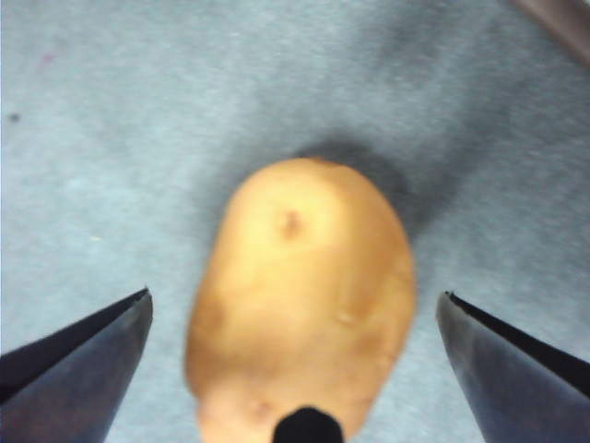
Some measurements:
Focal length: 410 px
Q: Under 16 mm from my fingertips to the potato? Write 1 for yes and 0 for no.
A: 0
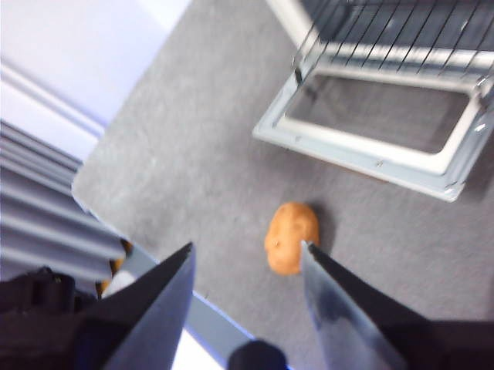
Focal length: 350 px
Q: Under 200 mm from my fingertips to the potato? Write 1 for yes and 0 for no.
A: 0
